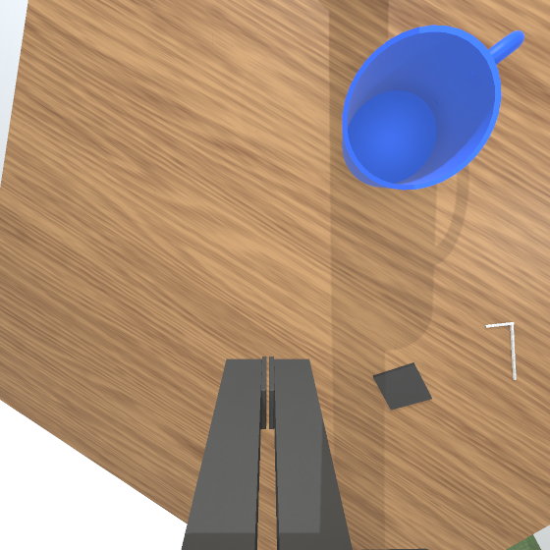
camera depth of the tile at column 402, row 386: 344 mm.
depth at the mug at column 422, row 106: 258 mm.
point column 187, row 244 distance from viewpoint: 355 mm.
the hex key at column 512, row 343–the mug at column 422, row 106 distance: 258 mm.
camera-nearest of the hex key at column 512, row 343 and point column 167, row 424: The hex key at column 512, row 343.
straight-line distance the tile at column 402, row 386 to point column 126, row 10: 508 mm.
